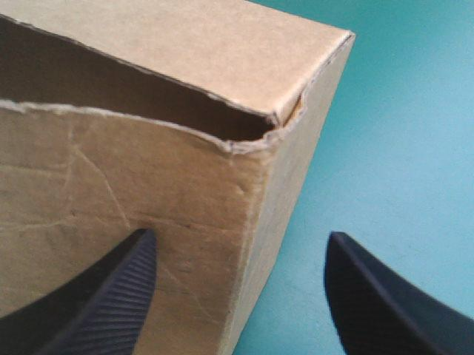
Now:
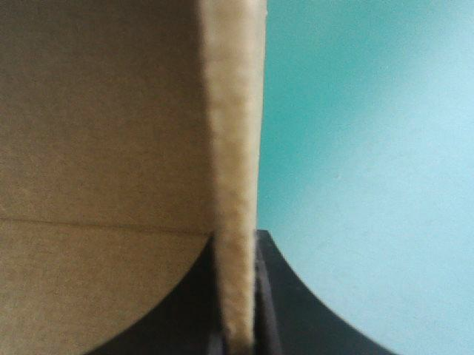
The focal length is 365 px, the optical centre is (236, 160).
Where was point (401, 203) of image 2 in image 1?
[389, 147]
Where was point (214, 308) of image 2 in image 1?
on the gripper
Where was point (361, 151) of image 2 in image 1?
[365, 112]
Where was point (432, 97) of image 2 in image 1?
[419, 77]
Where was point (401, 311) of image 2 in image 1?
[381, 209]
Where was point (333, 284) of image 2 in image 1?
[340, 192]
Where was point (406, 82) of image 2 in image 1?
[402, 65]
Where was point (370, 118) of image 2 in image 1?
[374, 90]
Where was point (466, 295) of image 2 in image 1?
[423, 202]
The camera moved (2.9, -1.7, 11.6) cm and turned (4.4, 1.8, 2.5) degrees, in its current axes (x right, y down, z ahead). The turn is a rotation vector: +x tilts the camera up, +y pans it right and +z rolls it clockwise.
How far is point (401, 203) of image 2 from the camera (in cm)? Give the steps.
In image 1: (389, 147)
Lens distortion: small
Without the rotation = (389, 147) rotated by (-4.4, -1.8, -2.5) degrees = (376, 169)
Shift in y = 169 - 203 = -34 px
Pixels from centre = 169 - 160 = 9 px
Depth = (focal length × move down - pixels from centre × move ahead) / shift = (365 × (-1.7) - 9 × 11.6) / (-34) = (-620.5 - 104.4) / (-34) = -724.9 / (-34) = 21.3 cm
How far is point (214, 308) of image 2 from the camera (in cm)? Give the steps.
In image 1: it moves with the camera, so can't triangulate
Depth by eye ≈ 7.5 cm
